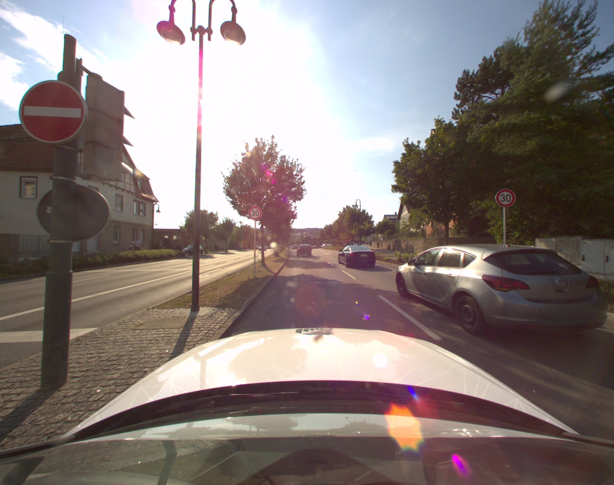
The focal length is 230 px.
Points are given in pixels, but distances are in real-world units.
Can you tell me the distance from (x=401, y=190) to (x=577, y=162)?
6.52 m

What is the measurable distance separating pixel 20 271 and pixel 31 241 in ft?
23.7

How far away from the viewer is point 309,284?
857 cm

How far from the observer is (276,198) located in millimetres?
13372

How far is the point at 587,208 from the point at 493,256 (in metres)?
8.14

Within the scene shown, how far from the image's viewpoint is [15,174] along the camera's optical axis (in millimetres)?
16321

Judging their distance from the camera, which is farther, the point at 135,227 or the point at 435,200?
the point at 135,227

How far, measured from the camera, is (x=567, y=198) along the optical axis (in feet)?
26.6

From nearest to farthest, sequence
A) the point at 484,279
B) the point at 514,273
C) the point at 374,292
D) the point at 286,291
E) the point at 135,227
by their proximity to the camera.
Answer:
the point at 514,273, the point at 484,279, the point at 374,292, the point at 286,291, the point at 135,227

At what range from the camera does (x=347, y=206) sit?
4614cm

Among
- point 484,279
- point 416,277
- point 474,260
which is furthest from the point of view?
point 416,277

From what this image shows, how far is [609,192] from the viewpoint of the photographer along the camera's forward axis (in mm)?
7100

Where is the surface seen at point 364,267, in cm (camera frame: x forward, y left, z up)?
(1459, -341, -162)

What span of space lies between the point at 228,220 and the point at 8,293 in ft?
138

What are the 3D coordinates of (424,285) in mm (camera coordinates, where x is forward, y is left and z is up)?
(5121, -2531, -966)

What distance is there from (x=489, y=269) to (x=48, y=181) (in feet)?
84.2

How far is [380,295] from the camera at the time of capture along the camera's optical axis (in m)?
6.47

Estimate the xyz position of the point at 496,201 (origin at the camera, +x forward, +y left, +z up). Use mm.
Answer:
(7660, -6171, 1312)

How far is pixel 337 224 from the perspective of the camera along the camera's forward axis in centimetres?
4675

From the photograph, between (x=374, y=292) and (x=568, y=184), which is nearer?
(x=374, y=292)

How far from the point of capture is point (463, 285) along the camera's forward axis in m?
3.89

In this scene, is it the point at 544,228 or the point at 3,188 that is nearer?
the point at 544,228

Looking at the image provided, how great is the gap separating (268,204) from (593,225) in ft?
44.0
